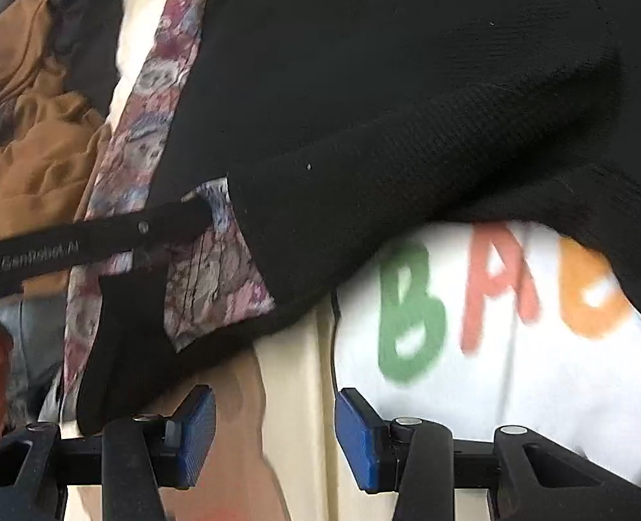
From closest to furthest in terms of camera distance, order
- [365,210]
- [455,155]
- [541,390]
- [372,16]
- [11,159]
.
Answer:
[541,390] < [455,155] < [365,210] < [372,16] < [11,159]

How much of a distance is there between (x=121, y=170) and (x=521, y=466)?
0.30m

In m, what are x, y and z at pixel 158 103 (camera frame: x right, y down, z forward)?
(-0.108, -0.108, 0.304)

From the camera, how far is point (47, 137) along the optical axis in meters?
0.35

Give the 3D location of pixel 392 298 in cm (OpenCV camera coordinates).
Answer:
(2.7, 1.4, 17.9)

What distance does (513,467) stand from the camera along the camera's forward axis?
0.242 feet

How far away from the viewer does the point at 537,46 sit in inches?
5.58

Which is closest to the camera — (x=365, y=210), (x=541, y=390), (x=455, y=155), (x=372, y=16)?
(x=541, y=390)

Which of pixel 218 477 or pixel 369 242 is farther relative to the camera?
pixel 218 477

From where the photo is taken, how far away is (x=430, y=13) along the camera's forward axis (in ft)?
0.58

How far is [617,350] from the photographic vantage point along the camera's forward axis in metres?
0.12

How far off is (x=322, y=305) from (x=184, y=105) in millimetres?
174

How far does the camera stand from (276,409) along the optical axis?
20.1 centimetres

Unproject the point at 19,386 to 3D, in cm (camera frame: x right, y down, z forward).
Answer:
(-25.6, 10.7, 34.5)

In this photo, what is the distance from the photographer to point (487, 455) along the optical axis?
86mm

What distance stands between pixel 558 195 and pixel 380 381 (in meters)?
0.09

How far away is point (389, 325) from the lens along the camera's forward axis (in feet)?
0.58

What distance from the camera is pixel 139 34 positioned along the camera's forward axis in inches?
14.61

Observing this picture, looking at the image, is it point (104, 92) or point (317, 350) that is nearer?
point (317, 350)

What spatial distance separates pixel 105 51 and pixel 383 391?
1.295ft

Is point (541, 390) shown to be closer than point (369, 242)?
Yes

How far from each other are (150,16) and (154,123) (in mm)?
147

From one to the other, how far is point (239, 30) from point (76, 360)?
24.7cm
